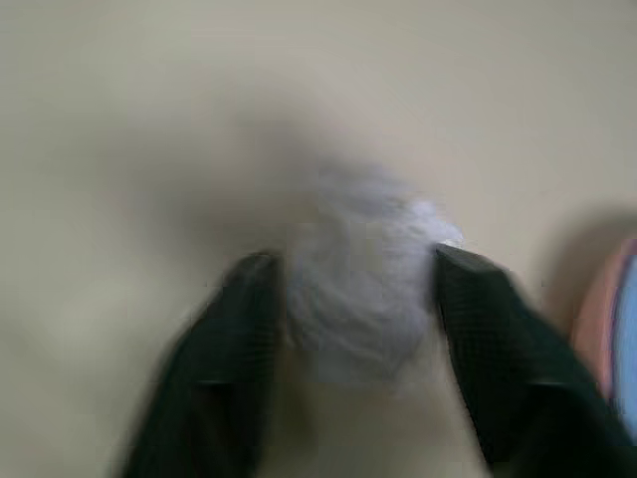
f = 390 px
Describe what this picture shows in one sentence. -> A blurry close-up shows a crumpled white wad between the two fingers of a gripper, over a pale surface, with part of a rounded pink and blue object at the right edge.
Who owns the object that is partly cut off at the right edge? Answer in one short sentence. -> I can't tell from the photo who owns it.
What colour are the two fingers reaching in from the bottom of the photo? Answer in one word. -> Black
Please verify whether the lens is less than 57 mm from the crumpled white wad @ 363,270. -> No.
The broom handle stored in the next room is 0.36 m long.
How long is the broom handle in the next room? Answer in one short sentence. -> The broom handle is 0.36 m long.
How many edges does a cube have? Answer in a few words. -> Twelve edges
